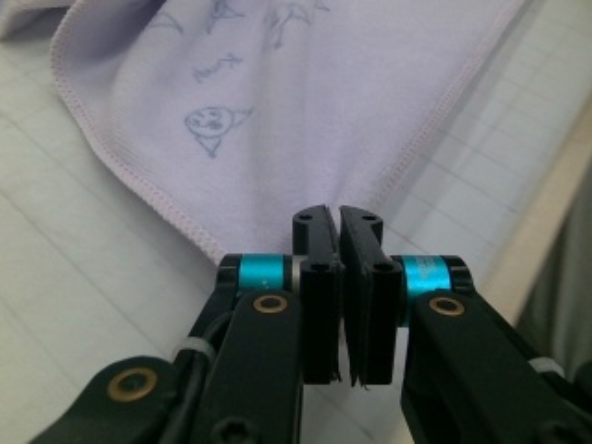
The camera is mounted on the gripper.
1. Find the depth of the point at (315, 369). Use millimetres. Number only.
80
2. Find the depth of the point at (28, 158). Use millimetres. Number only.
145
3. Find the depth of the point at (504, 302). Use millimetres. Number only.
129
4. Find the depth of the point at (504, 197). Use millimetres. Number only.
154
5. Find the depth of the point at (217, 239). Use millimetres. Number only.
112
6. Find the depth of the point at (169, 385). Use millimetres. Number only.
55
